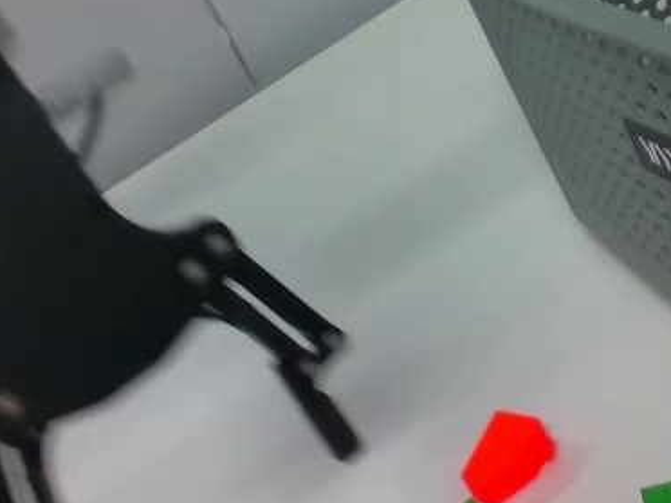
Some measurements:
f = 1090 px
Taking its longest dimension, the red block measures about 37 mm.
The physical width of the red block comes out to 25 mm.
The distance from the camera to the red block is 400 mm.
